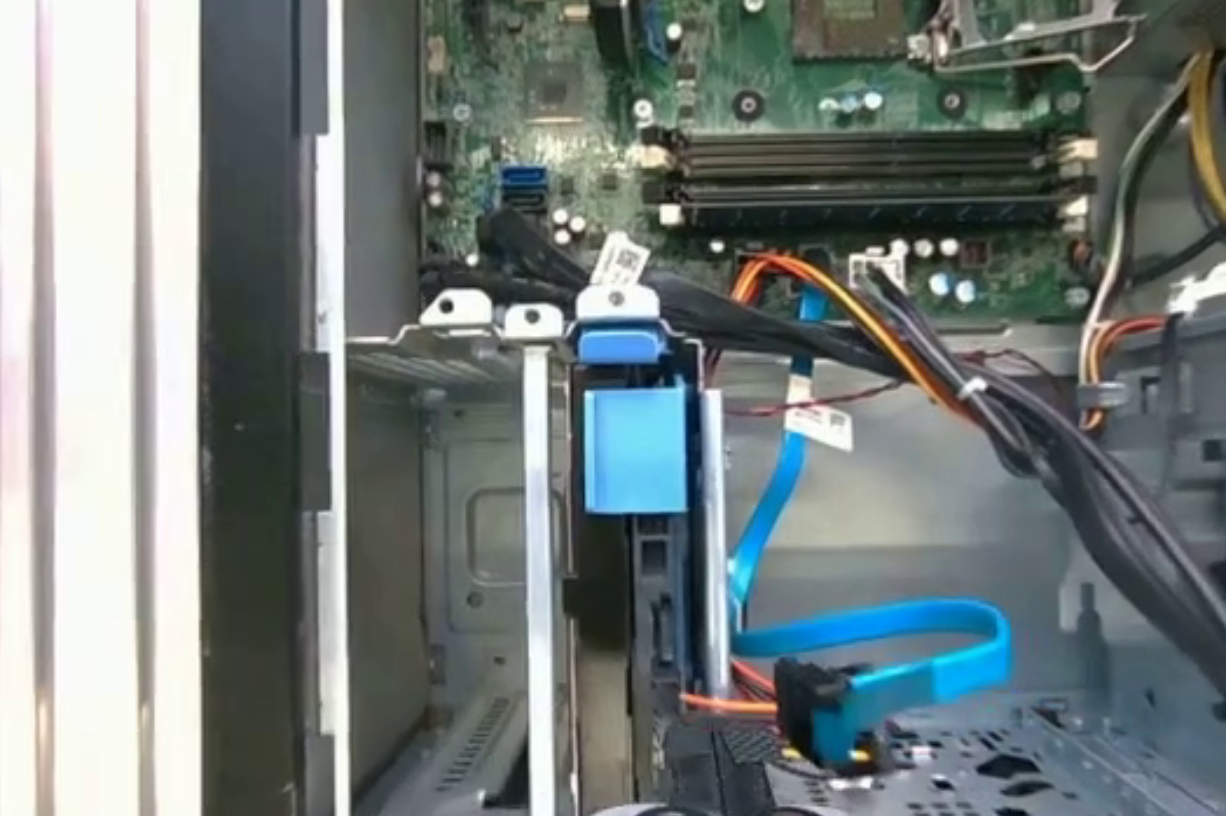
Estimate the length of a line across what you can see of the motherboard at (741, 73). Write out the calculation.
Physical span ≈ 24.3 cm
Opposite edges: (425, 71), (1085, 77)
Apparent span = √((1085 − 425)² + (77 − 71)²) = 660 px
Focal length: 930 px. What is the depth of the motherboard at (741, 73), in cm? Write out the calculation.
Distance from the camera = focal length × physical span / apparent span = 930 × 24.3 / 660 = 34.2 cm
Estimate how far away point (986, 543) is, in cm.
35.2
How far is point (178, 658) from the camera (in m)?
0.352
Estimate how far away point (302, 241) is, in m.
0.185
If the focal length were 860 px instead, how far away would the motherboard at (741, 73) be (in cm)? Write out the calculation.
Distance from the camera = focal length × physical span / apparent span = 860 × 24.3 / 660 = 31.7 cm
